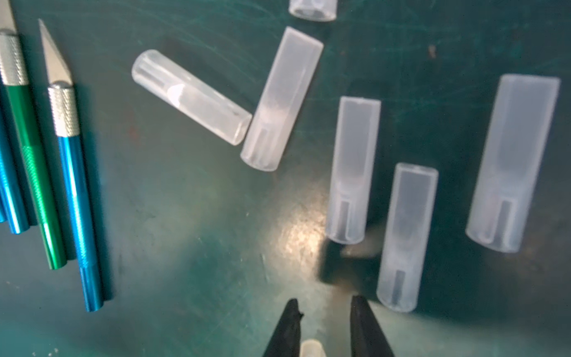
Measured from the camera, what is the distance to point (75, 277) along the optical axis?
0.180m

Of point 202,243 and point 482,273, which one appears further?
point 202,243

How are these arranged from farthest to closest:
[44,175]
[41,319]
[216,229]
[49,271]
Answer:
1. [41,319]
2. [49,271]
3. [44,175]
4. [216,229]

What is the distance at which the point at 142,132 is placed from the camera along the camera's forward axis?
0.123 meters

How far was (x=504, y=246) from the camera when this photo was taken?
0.070 meters

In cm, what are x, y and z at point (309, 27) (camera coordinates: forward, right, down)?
(8.1, 0.8, -4.2)

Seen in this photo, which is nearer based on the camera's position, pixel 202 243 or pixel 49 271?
pixel 202 243

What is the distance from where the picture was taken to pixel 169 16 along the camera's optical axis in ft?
0.329

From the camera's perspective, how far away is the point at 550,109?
0.059m

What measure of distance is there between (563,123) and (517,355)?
0.230ft

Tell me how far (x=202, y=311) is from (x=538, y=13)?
6.32 inches

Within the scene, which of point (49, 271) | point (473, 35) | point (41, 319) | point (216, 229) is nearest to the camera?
point (473, 35)

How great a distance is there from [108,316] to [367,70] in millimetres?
189

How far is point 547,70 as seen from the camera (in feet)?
0.194

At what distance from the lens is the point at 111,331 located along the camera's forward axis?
182mm

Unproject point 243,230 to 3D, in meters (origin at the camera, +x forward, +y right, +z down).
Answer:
(0.116, -0.016, 0.019)

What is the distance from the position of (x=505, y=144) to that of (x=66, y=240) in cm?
21.0

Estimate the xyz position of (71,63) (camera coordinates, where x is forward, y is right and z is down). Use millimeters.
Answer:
(128, -89, -46)

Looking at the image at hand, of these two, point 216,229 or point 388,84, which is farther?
point 216,229

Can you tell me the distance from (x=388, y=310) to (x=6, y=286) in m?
0.256

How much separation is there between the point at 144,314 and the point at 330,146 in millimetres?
137

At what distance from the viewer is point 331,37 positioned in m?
0.079

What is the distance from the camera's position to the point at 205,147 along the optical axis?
111 millimetres
